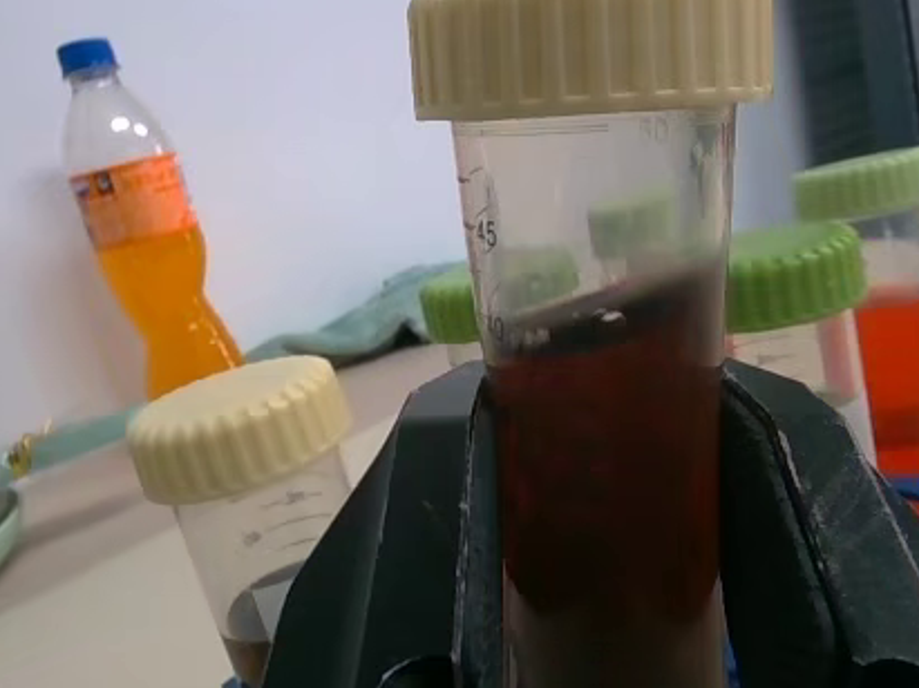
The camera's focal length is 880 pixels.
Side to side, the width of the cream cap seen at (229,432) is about 0.034 meters.
